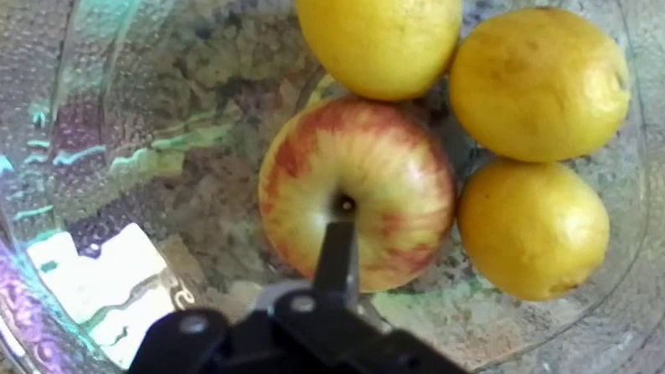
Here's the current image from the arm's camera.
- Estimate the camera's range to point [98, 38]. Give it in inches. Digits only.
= 10.5
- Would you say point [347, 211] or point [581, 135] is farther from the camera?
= point [347, 211]
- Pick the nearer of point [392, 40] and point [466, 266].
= point [392, 40]
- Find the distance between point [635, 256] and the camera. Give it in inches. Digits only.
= 9.4
